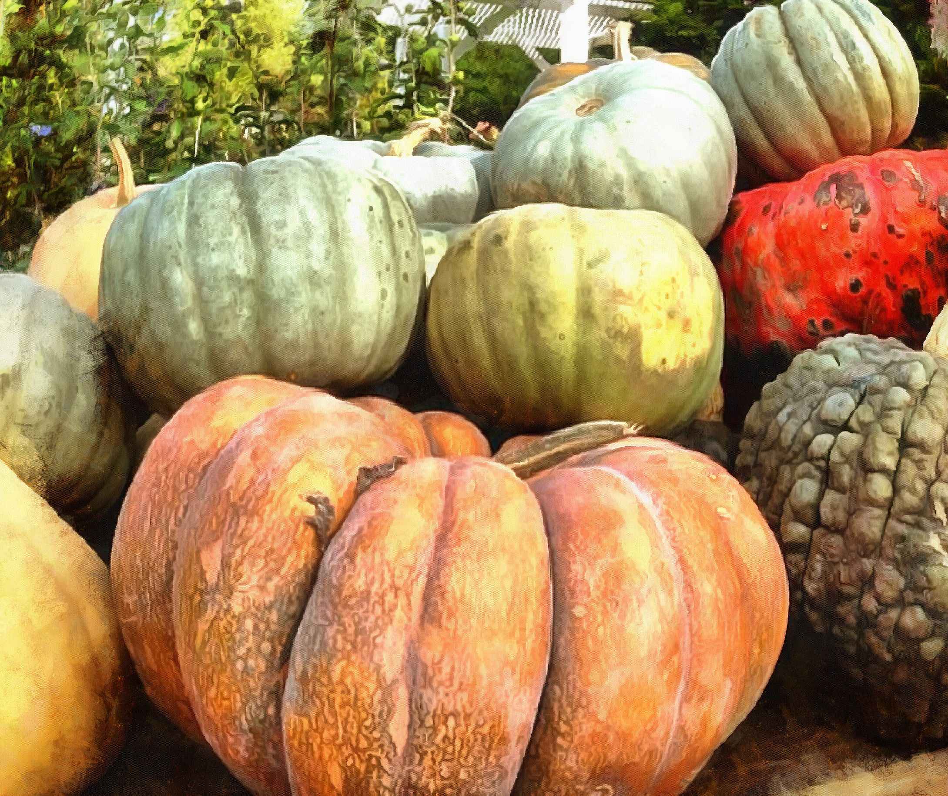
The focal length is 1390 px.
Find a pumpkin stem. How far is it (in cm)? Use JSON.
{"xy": [564, 444], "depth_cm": 96.2}
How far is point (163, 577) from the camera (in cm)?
92.7
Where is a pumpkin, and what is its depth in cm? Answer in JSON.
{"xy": [262, 279], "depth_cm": 107.7}
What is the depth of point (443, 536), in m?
0.85
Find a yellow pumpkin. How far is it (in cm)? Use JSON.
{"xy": [83, 239], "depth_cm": 140.4}
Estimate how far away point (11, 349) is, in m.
1.08
